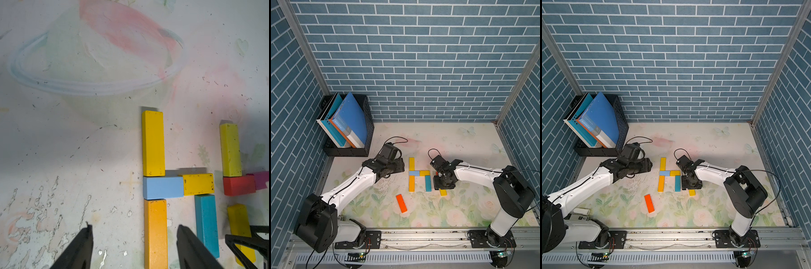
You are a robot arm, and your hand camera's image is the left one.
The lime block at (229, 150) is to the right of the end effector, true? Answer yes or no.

yes

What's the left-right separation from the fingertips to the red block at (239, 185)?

7.0in to the right

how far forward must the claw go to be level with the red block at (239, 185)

5.5in

